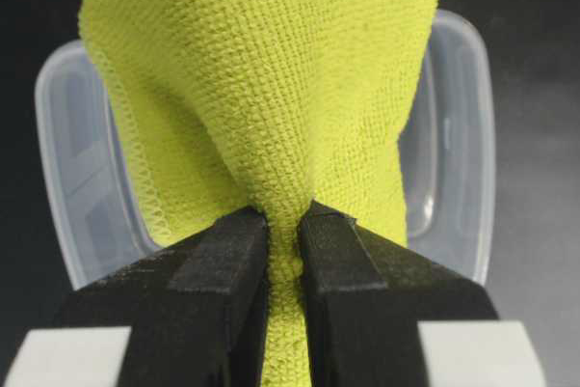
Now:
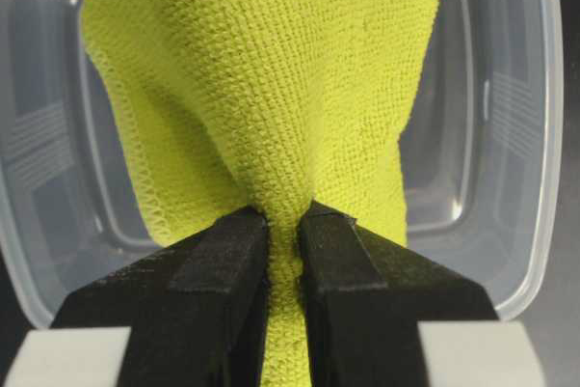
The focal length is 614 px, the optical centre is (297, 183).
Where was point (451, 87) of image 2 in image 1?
[420, 123]
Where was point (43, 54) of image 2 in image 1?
[91, 102]
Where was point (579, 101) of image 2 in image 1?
[527, 132]
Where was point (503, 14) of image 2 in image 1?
[460, 69]
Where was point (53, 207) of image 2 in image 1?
[99, 223]
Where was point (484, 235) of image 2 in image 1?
[445, 243]
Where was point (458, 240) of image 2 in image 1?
[425, 246]
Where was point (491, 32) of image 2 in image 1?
[451, 81]
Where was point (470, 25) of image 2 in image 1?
[435, 74]
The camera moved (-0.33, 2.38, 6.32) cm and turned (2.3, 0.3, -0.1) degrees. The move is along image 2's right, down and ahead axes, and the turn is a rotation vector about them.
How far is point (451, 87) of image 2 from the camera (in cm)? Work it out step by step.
In image 1: (420, 123)
Lens distortion: small
Corrected for the turn = (420, 123) rotated by (-2.3, -0.3, 0.1) degrees = (416, 148)
Parallax in y = 148 - 87 = 61 px
Pixels from centre = 148 - 183 = -35 px
Depth = (focal length * move down - pixels from centre * move ahead) / parallax = (614 * 2.38 - (-35) * 6.32) / 61 = (1461.32 - (-221.2)) / 61 = 1682.52 / 61 = 27.6 cm
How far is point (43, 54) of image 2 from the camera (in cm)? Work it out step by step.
In image 1: (91, 102)
Lens distortion: small
Corrected for the turn = (91, 102) rotated by (-2.3, -0.3, 0.1) degrees = (88, 126)
Parallax in y = 126 - 54 = 72 px
Pixels from centre = 126 - 183 = -57 px
Depth = (focal length * move down - pixels from centre * move ahead) / parallax = (614 * 2.38 - (-57) * 6.32) / 72 = (1461.32 - (-360.24)) / 72 = 1821.56 / 72 = 25.3 cm
